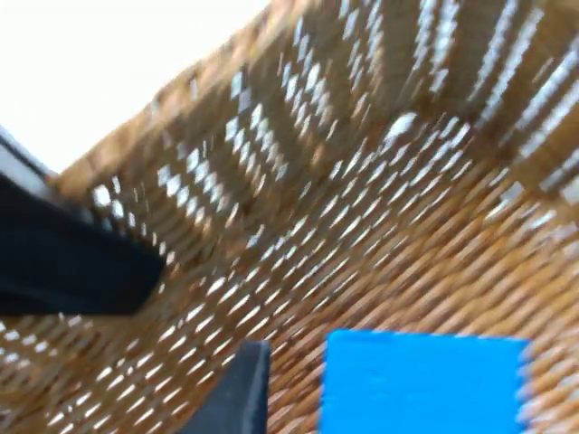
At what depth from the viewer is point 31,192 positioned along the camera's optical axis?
13.8 centimetres

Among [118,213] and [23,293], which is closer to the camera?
[23,293]

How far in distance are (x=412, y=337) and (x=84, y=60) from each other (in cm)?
42.5

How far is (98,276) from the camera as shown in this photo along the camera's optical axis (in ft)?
0.55

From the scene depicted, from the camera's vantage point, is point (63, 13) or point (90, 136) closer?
point (90, 136)

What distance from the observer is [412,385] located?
0.442 feet

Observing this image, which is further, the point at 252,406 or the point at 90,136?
the point at 90,136

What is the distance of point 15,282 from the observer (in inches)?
5.92

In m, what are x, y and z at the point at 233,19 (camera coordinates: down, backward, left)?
(-0.182, -0.472, 0.046)

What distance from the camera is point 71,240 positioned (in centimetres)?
15.2

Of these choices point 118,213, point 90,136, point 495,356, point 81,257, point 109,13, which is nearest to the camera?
point 495,356

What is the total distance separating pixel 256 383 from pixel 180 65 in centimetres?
40.8

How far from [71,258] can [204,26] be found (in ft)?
1.20

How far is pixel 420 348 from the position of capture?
0.14m

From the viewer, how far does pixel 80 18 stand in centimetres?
48.9

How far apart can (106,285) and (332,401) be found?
0.261 feet

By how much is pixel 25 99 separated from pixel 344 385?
42.3cm

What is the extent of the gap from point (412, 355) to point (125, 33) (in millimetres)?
431

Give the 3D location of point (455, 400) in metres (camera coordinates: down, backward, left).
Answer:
(0.040, -0.134, -0.040)

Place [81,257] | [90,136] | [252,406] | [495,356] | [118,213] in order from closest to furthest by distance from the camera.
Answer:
[252,406] < [495,356] < [81,257] < [118,213] < [90,136]

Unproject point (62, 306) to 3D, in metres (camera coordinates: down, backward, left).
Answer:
(0.022, -0.164, 0.067)

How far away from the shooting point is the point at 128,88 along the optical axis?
0.45 meters

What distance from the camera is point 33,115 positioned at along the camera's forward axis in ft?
1.48
